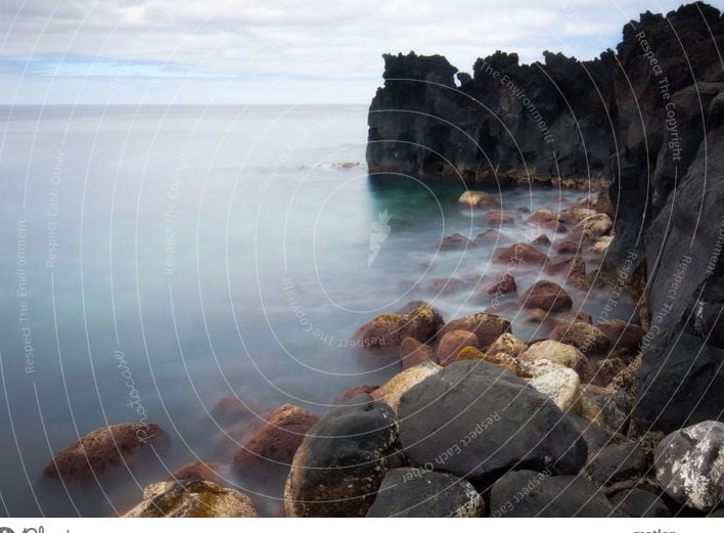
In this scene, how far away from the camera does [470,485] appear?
4.89m

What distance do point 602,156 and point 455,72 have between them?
10033mm

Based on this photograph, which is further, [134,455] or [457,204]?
[457,204]

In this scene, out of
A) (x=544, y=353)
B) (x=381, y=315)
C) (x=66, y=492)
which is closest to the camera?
(x=66, y=492)

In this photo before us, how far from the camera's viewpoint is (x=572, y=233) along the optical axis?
59.9 ft

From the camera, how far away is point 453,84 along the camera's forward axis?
32920mm

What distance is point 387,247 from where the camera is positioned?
16.8m

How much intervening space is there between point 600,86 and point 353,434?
91.7 ft

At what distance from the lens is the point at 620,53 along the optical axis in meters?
13.1

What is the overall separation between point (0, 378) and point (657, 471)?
307 inches

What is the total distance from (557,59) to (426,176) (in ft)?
31.5

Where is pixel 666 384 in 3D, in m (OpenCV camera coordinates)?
(3.07, 1.18, 5.61)

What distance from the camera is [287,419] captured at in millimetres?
7049

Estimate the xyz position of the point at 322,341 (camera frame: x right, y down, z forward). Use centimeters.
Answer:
(-68, 130, 988)

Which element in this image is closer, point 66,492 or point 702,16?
point 66,492

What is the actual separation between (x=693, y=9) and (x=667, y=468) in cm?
1231

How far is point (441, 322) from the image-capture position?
1003cm

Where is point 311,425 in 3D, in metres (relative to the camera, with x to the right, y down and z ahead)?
(-0.62, 1.96, 7.01)

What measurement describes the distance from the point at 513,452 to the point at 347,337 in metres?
5.31

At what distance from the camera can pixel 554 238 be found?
715 inches

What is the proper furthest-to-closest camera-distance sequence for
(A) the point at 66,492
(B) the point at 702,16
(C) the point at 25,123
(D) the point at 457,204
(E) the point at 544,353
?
(D) the point at 457,204 > (C) the point at 25,123 > (B) the point at 702,16 > (E) the point at 544,353 > (A) the point at 66,492

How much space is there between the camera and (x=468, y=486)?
485cm

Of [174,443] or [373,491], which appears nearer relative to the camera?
[373,491]
